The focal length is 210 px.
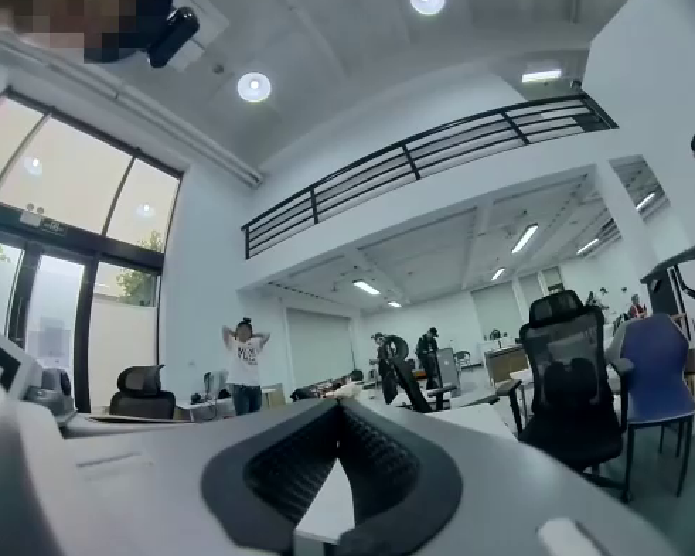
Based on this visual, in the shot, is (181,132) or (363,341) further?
(363,341)

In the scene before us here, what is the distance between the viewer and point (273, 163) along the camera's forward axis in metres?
3.870

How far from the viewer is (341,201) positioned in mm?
2899

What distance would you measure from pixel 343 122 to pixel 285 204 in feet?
5.879

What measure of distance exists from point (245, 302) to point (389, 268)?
272.1 centimetres

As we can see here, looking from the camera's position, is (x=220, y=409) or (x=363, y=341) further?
(x=363, y=341)

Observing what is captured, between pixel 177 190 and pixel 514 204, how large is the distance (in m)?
5.292

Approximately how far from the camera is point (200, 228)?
298.1cm

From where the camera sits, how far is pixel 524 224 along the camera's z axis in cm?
307.4

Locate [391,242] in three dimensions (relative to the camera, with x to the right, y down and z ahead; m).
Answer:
(0.656, -0.533, 3.163)

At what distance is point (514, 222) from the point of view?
3011mm

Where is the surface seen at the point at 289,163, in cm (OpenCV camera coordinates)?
(-109.9, -222.9, 381.2)

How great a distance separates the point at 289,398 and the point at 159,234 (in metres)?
3.544

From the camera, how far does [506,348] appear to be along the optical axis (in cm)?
342.3

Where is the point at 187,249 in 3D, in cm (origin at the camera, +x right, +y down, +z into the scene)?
(-236.5, -45.6, 271.6)

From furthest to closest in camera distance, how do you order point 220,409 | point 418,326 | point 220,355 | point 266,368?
1. point 418,326
2. point 266,368
3. point 220,355
4. point 220,409

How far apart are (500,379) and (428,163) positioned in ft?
13.104

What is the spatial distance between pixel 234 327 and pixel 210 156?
125.30 inches

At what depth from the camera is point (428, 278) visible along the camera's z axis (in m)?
4.922

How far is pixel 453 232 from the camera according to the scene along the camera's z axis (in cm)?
311.9

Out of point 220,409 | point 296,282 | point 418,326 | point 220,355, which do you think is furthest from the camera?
point 418,326

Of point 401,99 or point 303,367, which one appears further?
point 303,367

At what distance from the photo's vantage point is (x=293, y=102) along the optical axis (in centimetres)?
304.3
